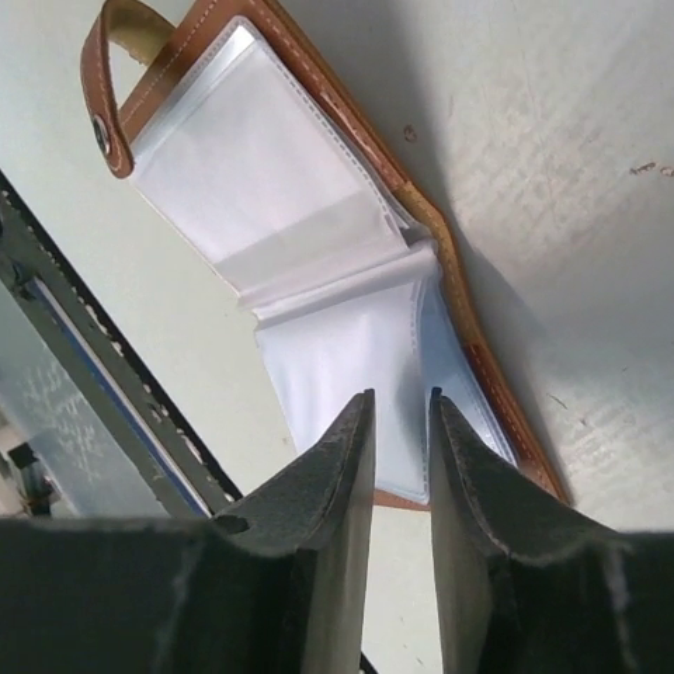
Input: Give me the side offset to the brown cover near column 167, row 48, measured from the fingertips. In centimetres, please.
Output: left 6
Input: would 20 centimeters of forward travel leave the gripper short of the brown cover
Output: No.
